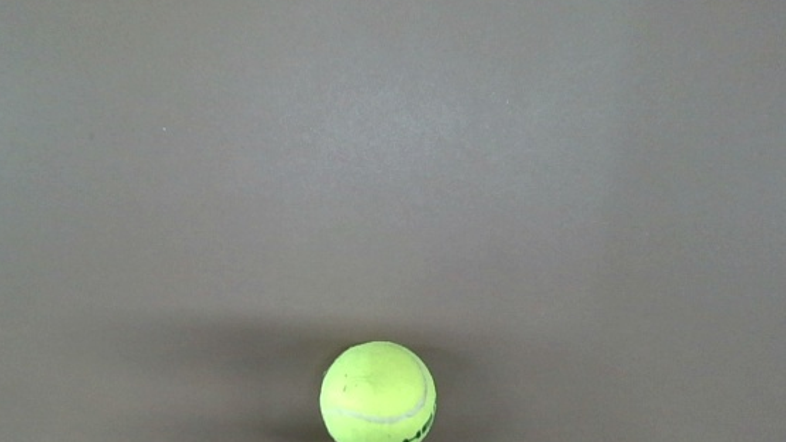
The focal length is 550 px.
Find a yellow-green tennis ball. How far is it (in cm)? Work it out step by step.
Pixel: (378, 393)
Edge pixels: (320, 400), (435, 400)
Span in pixels = 435 - 320 = 115 px
True span: about 6.2 cm
Depth = focal length * true span / span in pixels = 550 * 6.2 / 115 = 29.7 cm
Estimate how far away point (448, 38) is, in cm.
32.3
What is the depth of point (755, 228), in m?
0.325
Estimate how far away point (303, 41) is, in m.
0.327
